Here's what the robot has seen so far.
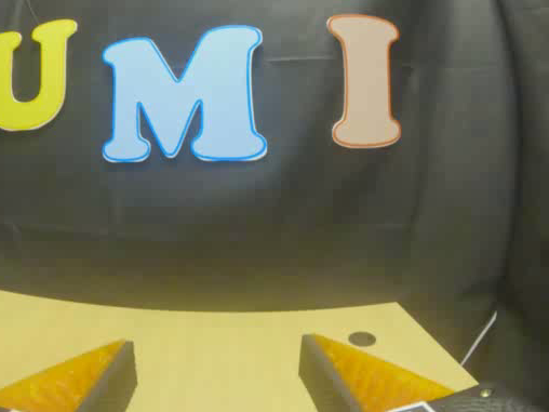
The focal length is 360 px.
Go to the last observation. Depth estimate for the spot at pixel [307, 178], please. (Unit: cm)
69.3 cm
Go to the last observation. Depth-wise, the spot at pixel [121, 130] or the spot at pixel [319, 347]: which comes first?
the spot at pixel [319, 347]
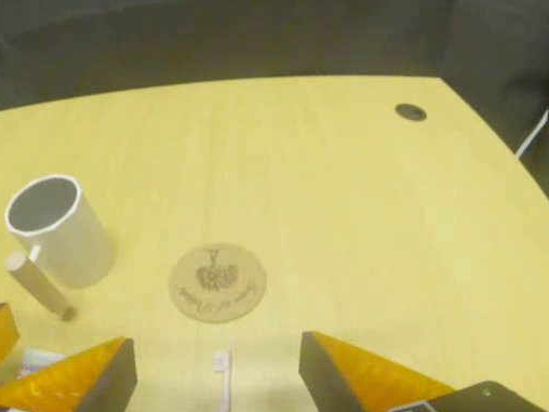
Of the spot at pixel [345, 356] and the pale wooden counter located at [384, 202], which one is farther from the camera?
the pale wooden counter located at [384, 202]
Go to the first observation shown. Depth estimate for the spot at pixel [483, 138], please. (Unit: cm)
66.1 cm
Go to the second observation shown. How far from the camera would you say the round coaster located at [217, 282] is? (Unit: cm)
31.7 cm
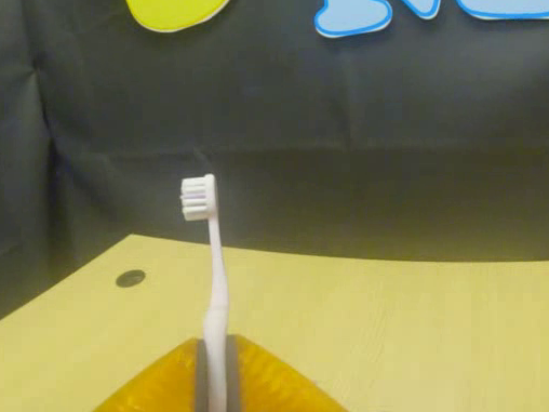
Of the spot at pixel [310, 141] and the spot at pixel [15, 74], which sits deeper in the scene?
the spot at pixel [15, 74]
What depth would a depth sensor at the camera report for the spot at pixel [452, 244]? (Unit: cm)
46.5 cm
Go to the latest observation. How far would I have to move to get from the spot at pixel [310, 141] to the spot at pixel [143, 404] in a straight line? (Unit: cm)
48.0 cm
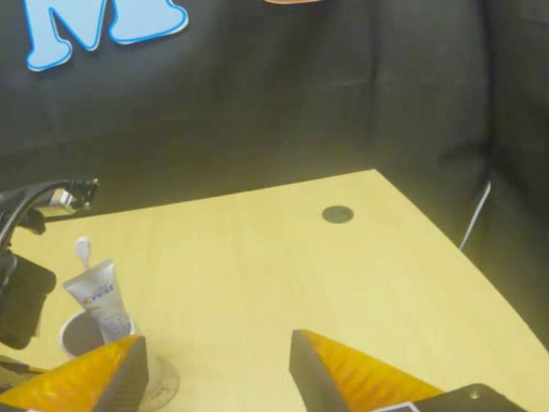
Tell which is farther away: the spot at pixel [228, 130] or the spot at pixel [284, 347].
the spot at pixel [228, 130]
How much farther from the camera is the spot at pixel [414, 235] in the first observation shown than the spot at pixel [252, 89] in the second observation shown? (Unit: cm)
10.8 cm
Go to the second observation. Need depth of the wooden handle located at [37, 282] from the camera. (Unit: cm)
21.5 cm
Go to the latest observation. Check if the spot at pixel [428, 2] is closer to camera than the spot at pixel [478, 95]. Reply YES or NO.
YES
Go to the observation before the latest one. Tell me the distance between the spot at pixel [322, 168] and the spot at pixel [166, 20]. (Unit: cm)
42.5 cm
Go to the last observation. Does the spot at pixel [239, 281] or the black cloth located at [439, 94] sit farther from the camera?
the black cloth located at [439, 94]
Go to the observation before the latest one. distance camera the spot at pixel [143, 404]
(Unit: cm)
8.3 cm
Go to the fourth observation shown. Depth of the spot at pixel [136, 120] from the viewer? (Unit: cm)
60.6 cm
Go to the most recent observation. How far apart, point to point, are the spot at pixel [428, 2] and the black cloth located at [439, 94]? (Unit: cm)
20.6 cm
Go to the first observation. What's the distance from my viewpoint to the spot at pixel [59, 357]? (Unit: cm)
46.2 cm
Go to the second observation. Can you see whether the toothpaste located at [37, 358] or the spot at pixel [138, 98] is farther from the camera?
the spot at pixel [138, 98]
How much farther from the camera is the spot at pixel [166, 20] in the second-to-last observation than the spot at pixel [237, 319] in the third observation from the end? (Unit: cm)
25.6 cm
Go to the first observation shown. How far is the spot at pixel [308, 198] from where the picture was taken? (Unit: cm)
70.1 cm
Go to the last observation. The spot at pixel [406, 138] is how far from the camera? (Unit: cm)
65.4 cm
